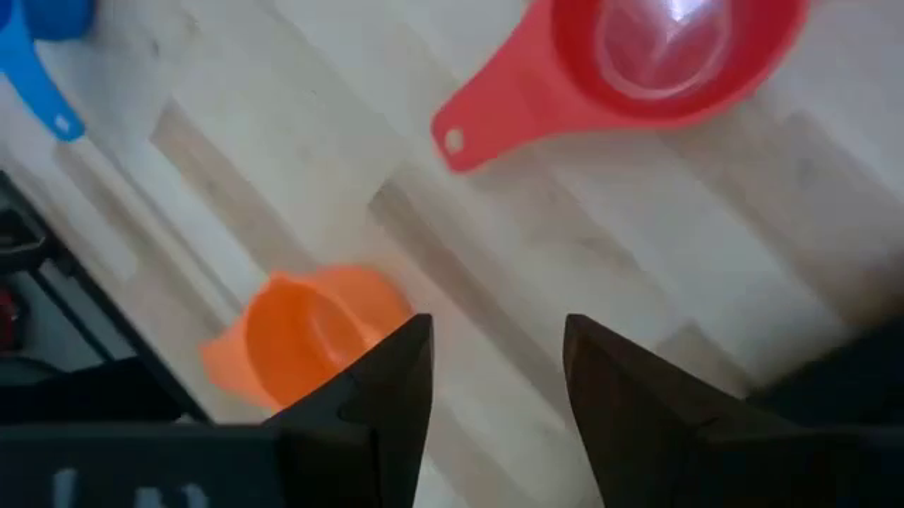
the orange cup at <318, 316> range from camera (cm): 28.5
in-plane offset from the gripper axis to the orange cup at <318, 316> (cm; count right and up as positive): -9.8, -7.9
